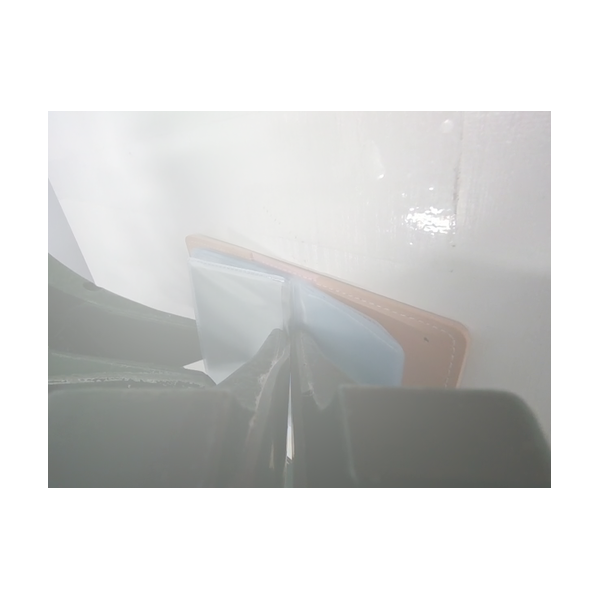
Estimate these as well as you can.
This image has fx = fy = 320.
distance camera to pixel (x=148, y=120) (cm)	17.9
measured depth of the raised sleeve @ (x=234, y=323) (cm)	17.2
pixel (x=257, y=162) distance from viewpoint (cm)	12.9
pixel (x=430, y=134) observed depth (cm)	8.0
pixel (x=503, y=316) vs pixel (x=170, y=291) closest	pixel (x=503, y=316)
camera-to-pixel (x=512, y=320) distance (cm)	8.4
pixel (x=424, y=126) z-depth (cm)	8.0
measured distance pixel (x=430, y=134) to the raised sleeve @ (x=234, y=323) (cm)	12.7
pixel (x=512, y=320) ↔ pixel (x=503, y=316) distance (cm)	0.2
